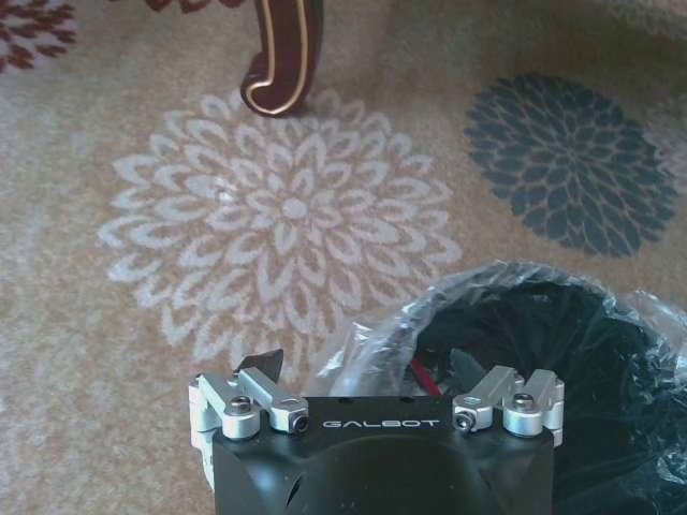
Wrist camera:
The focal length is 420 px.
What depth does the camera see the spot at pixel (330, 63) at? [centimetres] 66.2 cm
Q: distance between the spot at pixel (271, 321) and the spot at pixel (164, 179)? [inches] 8.8 in
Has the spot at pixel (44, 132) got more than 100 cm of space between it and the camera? Nope
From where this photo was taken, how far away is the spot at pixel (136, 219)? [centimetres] 49.3 cm
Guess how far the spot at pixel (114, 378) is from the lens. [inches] 16.5 in
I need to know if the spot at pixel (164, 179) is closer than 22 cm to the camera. Nope
